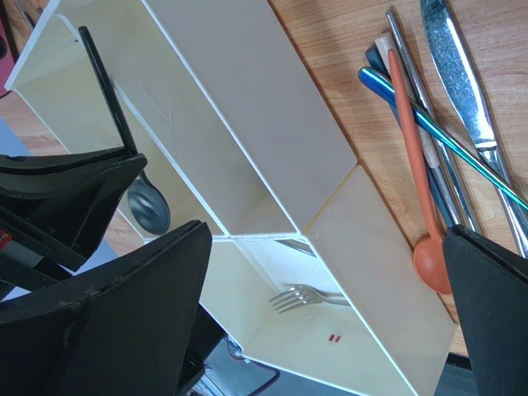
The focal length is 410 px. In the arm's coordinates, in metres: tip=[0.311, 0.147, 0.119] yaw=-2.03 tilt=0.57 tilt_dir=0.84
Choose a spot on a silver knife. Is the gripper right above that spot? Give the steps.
Silver knife: at (448, 49)
Spot straight below the gripper: (427, 99)
Error right in the image ≈ 0.005 m
Error up in the image ≈ 0.028 m
Image right, in the arm's axes = (cos(yaw), sin(yaw)) = (cos(-2.03), sin(-2.03)) = (-0.443, -0.896)
Image up, in the arm's axes = (-sin(yaw), cos(yaw)) = (0.896, -0.443)
Move = error right × image right + error up × image up = 0.005 × (-0.443, -0.896) + 0.028 × (0.896, -0.443) = (0.023, -0.017) m
New position = tip + move = (0.311, 0.147) + (0.023, -0.017) = (0.334, 0.130) m
Length of the move = √(0.023² + (-0.017)²) = 0.029 m
Lined up (within 0.02 m)? 0.029 ≥ 0.02, so no
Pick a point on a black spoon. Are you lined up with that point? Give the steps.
Black spoon: at (149, 207)
Spot straight below the gripper: (427, 99)
Error right in the image ≈ -0.194 m
Error up in the image ≈ -0.128 m
Image right, in the arm's axes = (cos(yaw), sin(yaw)) = (cos(-2.03), sin(-2.03)) = (-0.443, -0.896)
Image up, in the arm's axes = (-sin(yaw), cos(yaw)) = (0.896, -0.443)
Move = error right × image right + error up × image up = -0.194 × (-0.443, -0.896) + (-0.128) × (0.896, -0.443) = (-0.029, 0.231) m
New position = tip + move = (0.311, 0.147) + (-0.029, 0.231) = (0.282, 0.378) m
Length of the move = √((-0.029)² + 0.231²) = 0.233 m
Lined up (within 0.02 m)? 0.233 ≥ 0.02, so no
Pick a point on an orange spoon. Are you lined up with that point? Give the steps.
Orange spoon: at (428, 252)
Spot straight below the gripper: (427, 99)
Error right in the image ≈ 0.021 m
Error up in the image ≈ -0.109 m
Image right, in the arm's axes = (cos(yaw), sin(yaw)) = (cos(-2.03), sin(-2.03)) = (-0.443, -0.896)
Image up, in the arm's axes = (-sin(yaw), cos(yaw)) = (0.896, -0.443)
Move = error right × image right + error up × image up = 0.021 × (-0.443, -0.896) + (-0.109) × (0.896, -0.443) = (-0.107, 0.029) m
New position = tip + move = (0.311, 0.147) + (-0.107, 0.029) = (0.204, 0.176) m
Length of the move = √((-0.107)² + 0.029²) = 0.111 m
Lined up (within 0.02 m)? 0.111 ≥ 0.02, so no
